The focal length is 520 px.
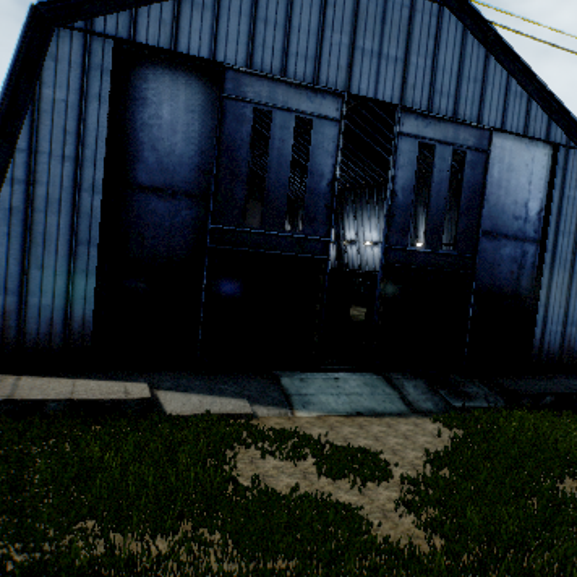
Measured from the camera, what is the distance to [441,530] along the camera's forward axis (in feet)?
31.3

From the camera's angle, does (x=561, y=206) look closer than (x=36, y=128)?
No

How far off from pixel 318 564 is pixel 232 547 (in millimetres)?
1551

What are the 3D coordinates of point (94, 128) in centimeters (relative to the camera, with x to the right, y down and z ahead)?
(-608, -507, 1685)

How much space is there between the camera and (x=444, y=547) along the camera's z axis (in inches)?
338

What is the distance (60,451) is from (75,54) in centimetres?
1193

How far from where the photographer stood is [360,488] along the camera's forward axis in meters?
11.3

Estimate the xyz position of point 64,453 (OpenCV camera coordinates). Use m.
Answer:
(-4.79, 3.53, 11.49)

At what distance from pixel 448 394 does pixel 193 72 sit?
14799 mm

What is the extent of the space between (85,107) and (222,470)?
12.1m

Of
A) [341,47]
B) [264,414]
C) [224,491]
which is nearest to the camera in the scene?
[224,491]

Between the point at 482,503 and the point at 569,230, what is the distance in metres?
17.3

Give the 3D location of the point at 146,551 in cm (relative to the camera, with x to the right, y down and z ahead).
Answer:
(-231, 434, 873)

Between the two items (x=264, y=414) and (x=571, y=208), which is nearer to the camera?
(x=264, y=414)

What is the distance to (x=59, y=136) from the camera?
54.3 feet

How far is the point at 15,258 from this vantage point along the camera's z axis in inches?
650

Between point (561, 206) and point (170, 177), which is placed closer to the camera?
point (170, 177)

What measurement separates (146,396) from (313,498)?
6349mm

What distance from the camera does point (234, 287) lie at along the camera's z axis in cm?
1866

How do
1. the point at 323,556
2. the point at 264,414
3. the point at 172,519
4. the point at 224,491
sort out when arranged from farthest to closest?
1. the point at 264,414
2. the point at 224,491
3. the point at 172,519
4. the point at 323,556

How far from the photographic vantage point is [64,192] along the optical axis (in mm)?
16750

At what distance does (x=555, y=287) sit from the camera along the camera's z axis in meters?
23.7

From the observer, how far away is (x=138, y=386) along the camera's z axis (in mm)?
15838
